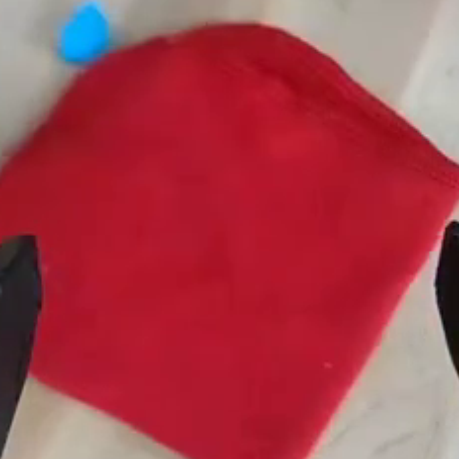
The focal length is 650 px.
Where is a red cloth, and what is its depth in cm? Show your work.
Location: (222, 244)
Edges: (93, 406), (318, 49)
Span in pixels = sqrt((318 - 93)**2 + (406 - 49)**2) = 422 px
Physical span ~ 10.6 cm
Depth = focal length * physical span / span in pixels = 650 * 10.6 / 422 = 16.3 cm
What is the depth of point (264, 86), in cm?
16.5
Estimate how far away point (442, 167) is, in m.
0.170
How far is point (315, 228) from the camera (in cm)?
16.2
